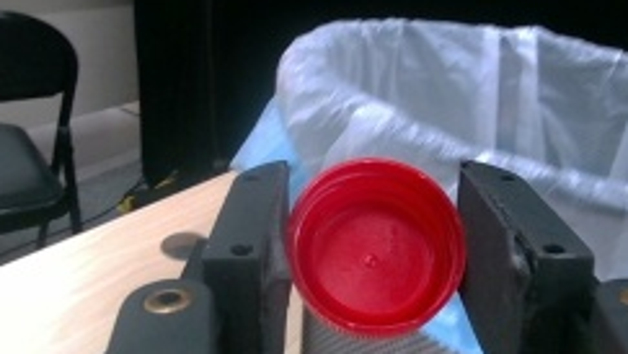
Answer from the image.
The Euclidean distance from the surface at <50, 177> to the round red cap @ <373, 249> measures 44.1 inches.
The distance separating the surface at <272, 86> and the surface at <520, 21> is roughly 30.0 inches.
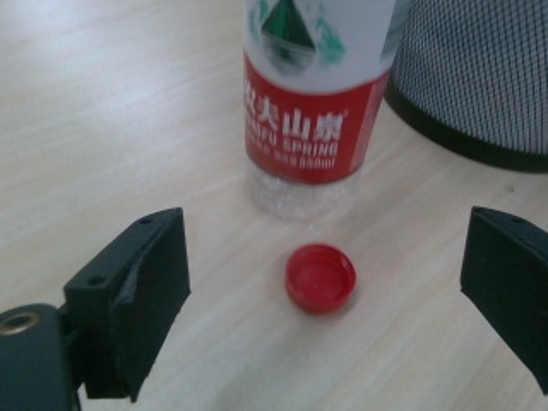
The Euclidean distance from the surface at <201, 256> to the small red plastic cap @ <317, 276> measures 2.3 inches.
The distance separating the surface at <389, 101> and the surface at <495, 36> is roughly 3.6 inches.
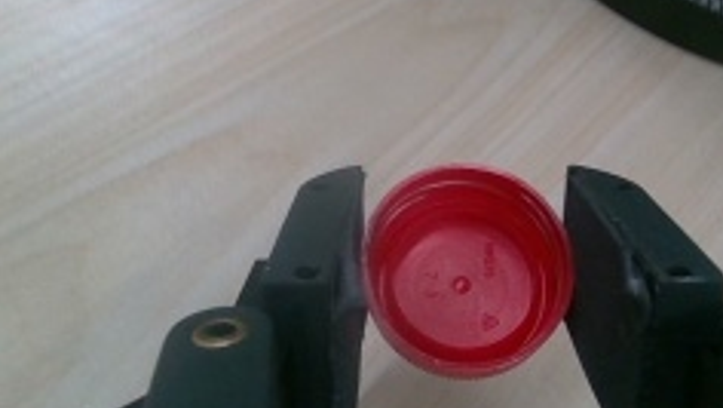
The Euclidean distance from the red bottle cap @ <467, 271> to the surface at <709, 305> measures 1.3 inches.
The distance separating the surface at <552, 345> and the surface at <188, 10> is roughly 5.2 inches.
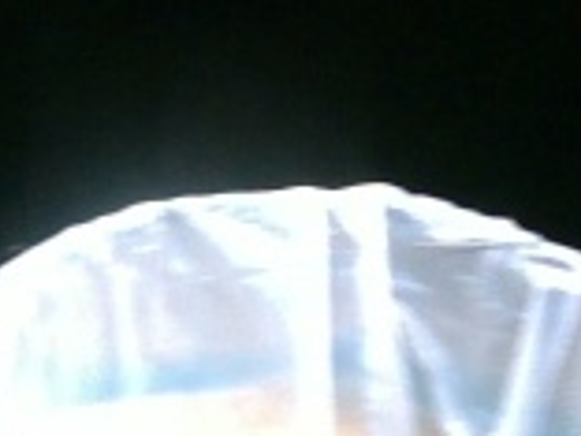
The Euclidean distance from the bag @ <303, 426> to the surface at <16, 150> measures 57.7 inches.
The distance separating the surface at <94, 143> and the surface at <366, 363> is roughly 52.2 inches.
